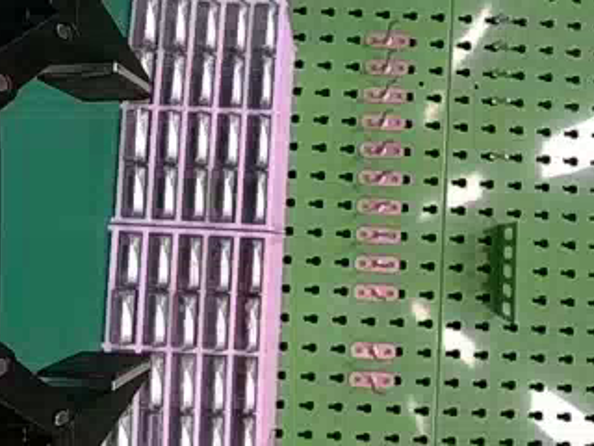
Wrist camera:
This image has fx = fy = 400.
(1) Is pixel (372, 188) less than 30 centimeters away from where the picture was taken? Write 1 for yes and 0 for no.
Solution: 0
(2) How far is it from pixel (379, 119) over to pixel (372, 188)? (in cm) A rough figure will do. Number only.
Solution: 12
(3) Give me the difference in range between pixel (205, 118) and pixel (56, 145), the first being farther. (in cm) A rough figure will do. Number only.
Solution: 9
